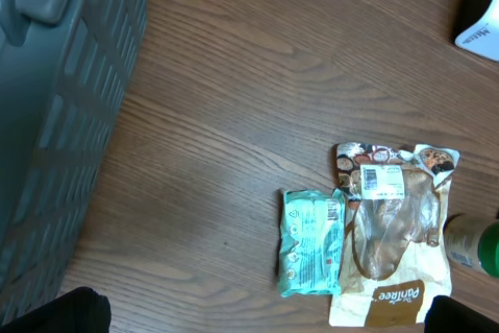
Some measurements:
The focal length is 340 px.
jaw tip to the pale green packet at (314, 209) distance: 29.2 cm
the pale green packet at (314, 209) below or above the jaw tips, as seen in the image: above
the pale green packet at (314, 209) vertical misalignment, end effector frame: 11.6 cm down
